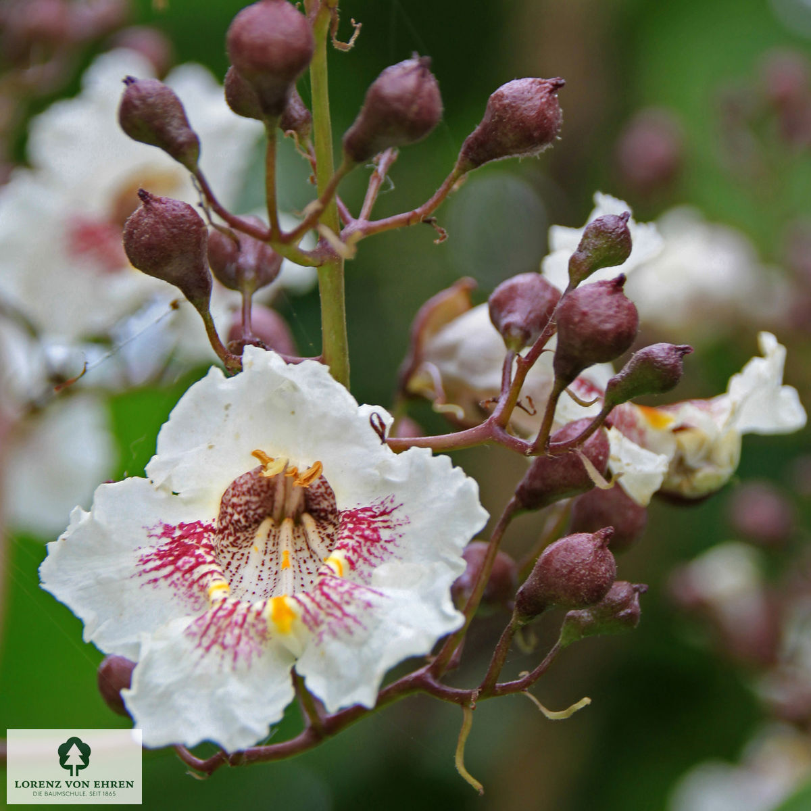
Operator: The white catalpa flower seen at (264, 554) — how wide is it in reality, in cm?
Robot: The white catalpa flower seen at (264, 554): about 3.8 centimeters.
Operator: The ruffled white petal seen at (271, 429) length, in cm?
Robot: I make the ruffled white petal seen at (271, 429) about 2.1 centimeters.
